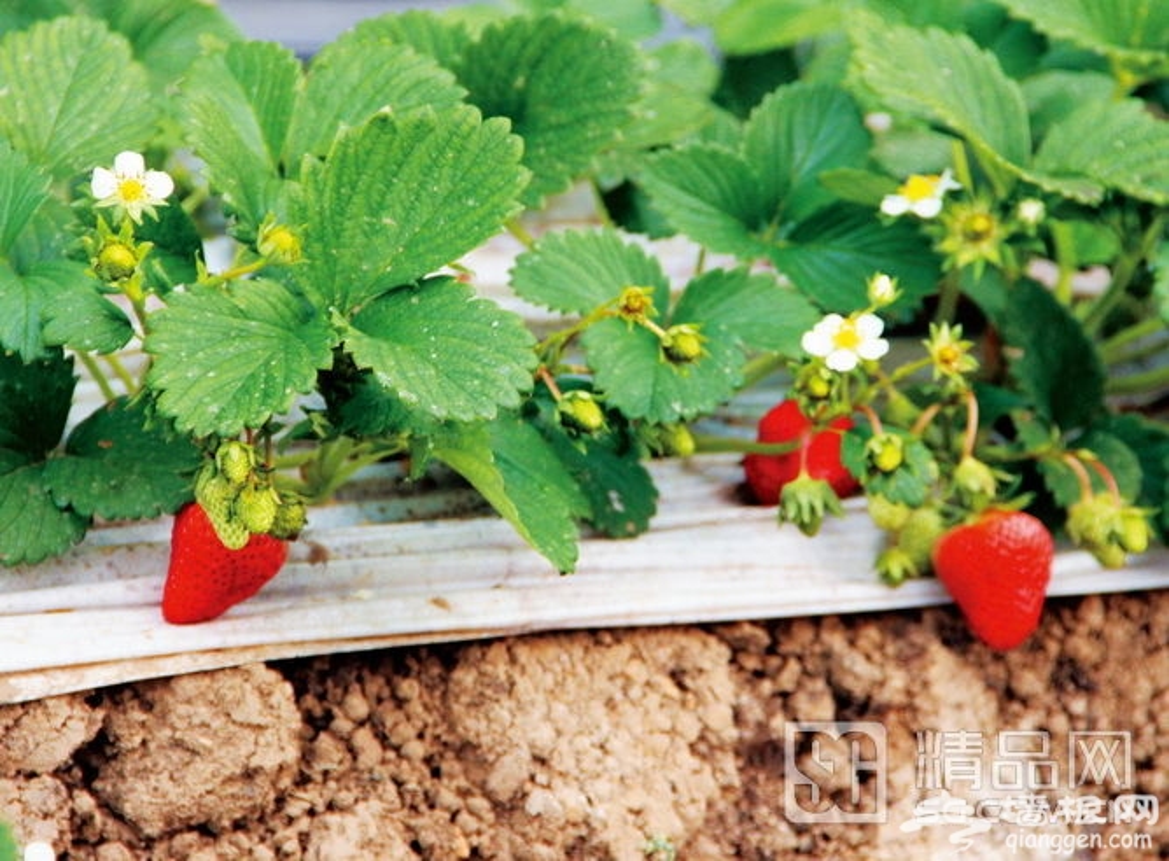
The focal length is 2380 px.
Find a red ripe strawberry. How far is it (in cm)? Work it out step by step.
Position in the image: (998, 574)
Edge pixels: (989, 510), (1007, 648)
Apparent size = sqrt((1007 - 989)^2 + (648 - 510)^2) = 139 px
Physical size: about 4.3 cm
Depth = focal length * physical size / apparent size = 2380 * 4.3 / 139 = 73.6 cm
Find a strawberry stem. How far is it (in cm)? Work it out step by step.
Position in the image: (970, 424)
Edge pixels: (968, 455), (972, 391)
Apparent size = sqrt((972 - 968)^2 + (455 - 391)^2) = 64 px
Physical size: about 2.0 cm
Depth = focal length * physical size / apparent size = 2380 * 2.0 / 64 = 74.4 cm
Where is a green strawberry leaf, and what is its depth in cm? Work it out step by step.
Position in the image: (405, 202)
Edge pixels: (301, 270), (510, 133)
Apparent size = sqrt((510 - 301)^2 + (270 - 133)^2) = 250 px
Physical size: about 6.9 cm
Depth = focal length * physical size / apparent size = 2380 * 6.9 / 250 = 65.7 cm
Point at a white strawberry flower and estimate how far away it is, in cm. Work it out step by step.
Position in the image: (846, 340)
Edge pixels: (800, 343), (888, 342)
Apparent size = sqrt((888 - 800)^2 + (343 - 342)^2) = 88 px
Physical size: about 2.6 cm
Depth = focal length * physical size / apparent size = 2380 * 2.6 / 88 = 70.3 cm
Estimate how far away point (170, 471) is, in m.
0.71
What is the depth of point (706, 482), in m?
0.80
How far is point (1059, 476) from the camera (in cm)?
76.5
